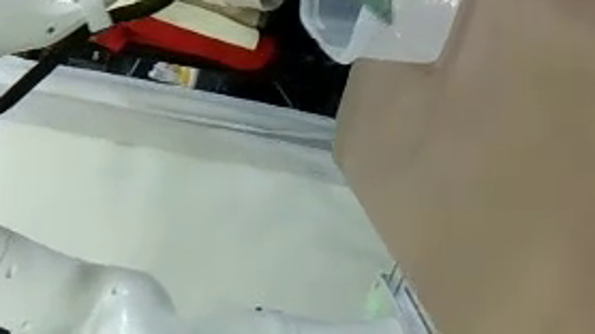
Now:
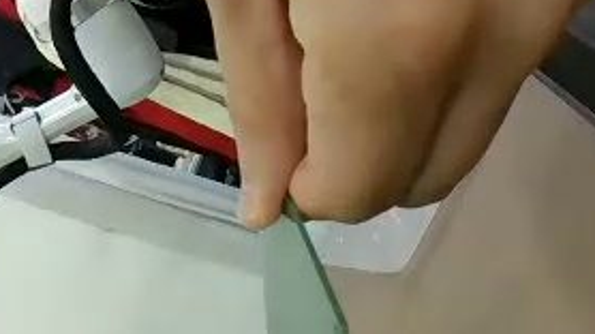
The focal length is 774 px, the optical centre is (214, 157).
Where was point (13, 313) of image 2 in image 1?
[43, 237]
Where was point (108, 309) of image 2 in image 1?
[133, 220]
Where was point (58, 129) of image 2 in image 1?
out of view
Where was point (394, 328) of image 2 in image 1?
[438, 107]
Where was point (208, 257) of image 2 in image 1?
[223, 158]
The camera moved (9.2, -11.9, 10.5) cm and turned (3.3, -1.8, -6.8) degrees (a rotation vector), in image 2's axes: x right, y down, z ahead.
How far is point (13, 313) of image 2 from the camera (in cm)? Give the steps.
In image 1: (43, 237)
Lens distortion: too large to triangulate
Estimated depth ≈ 185.9 cm
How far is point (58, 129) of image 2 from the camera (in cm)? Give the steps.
In image 1: out of view, so can't triangulate
Estimated depth ≈ 77.4 cm
